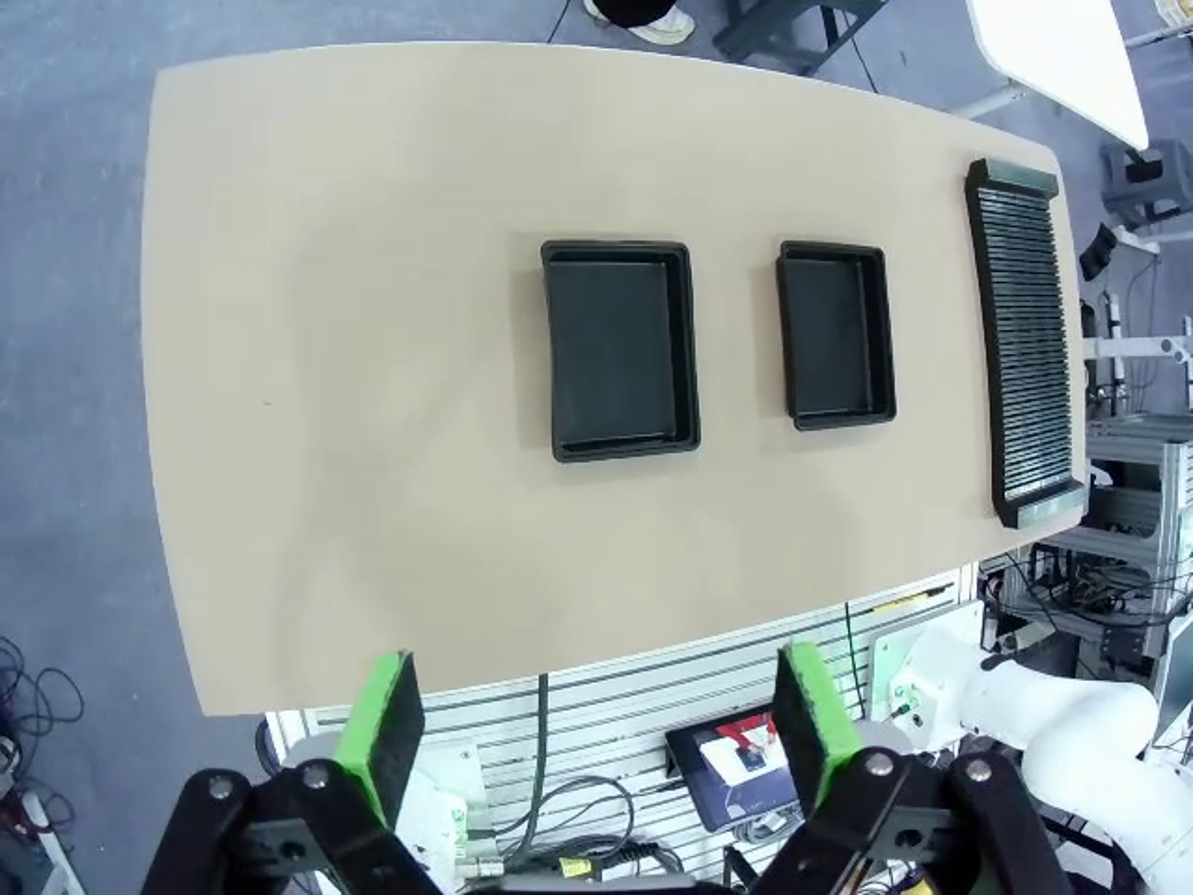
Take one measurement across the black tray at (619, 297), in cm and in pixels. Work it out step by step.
True size: about 18.9 cm
Edges: (614, 243), (626, 455)
Size in the image = sqrt((626 - 614)^2 + (455 - 243)^2) = 212 px
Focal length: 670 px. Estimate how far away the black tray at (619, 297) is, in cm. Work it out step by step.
Depth = focal length * true size / size in the image = 670 * 18.9 / 212 = 59.7 cm
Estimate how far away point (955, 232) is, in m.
0.733
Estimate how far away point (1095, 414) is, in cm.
217.8
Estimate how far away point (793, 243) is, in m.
0.625
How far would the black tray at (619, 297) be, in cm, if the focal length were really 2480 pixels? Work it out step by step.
Depth = focal length * true size / size in the image = 2480 * 18.9 / 212 = 221.1 cm
